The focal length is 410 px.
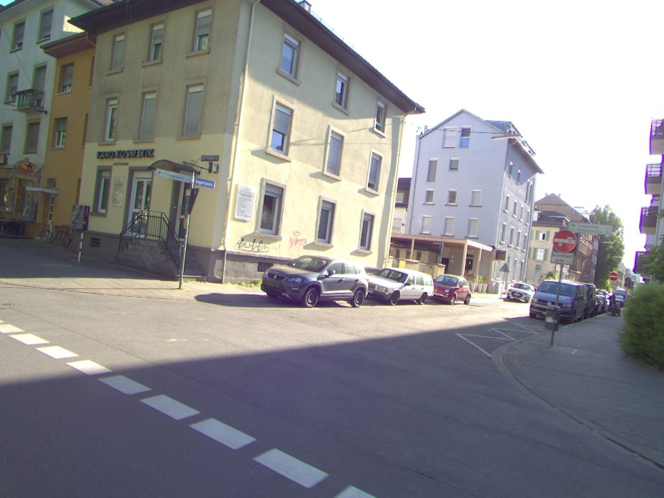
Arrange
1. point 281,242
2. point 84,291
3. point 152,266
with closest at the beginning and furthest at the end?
point 84,291, point 152,266, point 281,242

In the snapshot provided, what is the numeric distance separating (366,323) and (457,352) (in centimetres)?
273

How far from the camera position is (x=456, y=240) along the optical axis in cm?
3921

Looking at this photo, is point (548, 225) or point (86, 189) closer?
point (86, 189)

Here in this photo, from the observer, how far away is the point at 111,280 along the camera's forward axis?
1170 cm

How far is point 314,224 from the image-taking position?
1781cm

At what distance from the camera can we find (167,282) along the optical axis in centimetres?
1272

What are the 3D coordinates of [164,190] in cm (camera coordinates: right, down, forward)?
(-621, -209, 1554)

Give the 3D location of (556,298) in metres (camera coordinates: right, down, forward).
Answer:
(10.52, 2.24, 18.80)

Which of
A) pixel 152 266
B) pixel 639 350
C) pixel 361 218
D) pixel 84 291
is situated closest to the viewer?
pixel 639 350

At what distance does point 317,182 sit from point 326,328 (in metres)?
9.66

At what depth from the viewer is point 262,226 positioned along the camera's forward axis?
18.5 metres

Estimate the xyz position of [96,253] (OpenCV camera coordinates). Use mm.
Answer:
(-10013, 191, 17744)

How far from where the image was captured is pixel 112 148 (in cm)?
1770

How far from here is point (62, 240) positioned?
20.7 m

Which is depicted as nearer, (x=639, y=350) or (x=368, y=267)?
(x=639, y=350)

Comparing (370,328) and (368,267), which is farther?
(368,267)

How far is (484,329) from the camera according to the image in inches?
517

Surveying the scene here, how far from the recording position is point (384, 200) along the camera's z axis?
22.0 m

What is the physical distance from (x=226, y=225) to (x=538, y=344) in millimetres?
10395

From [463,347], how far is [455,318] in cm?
622

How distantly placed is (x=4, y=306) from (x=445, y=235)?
121 feet

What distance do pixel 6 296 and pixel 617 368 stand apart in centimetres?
1259
